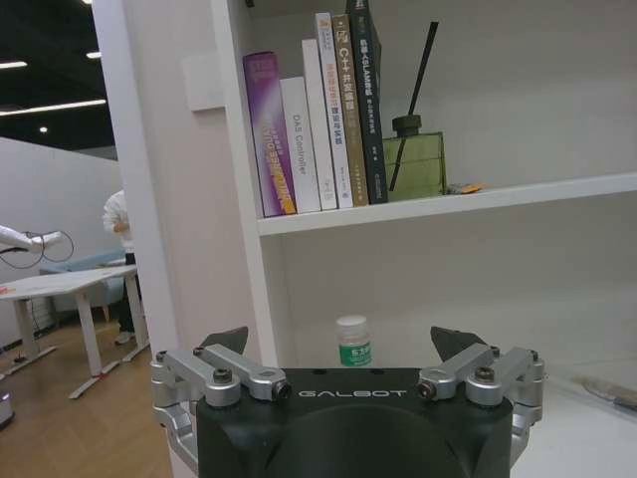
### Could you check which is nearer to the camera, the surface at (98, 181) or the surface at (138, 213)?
The surface at (138, 213).

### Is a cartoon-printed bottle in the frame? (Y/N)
N.

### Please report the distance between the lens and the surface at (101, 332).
4.0 meters.

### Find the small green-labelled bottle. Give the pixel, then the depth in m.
(353, 342), 0.5 meters

